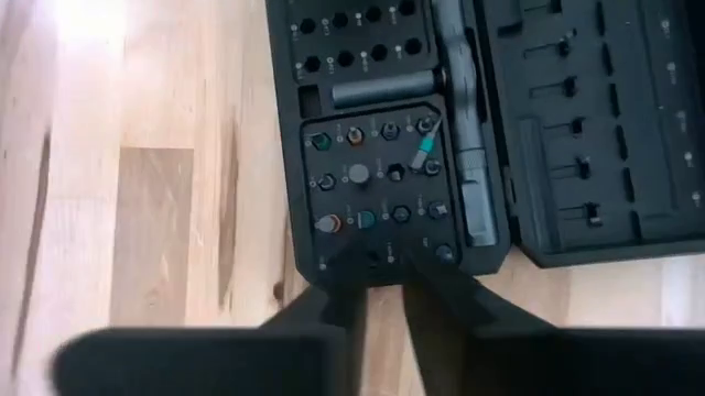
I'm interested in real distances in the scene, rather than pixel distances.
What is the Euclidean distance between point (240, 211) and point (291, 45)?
I get 81 millimeters.
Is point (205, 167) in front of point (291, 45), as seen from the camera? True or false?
False
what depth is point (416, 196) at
Somewhere near 140 millimeters.
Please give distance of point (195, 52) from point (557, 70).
Roughly 171 millimeters in a straight line.
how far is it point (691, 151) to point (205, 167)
Approximately 211 millimeters.
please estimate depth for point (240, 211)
Close to 175 millimeters.
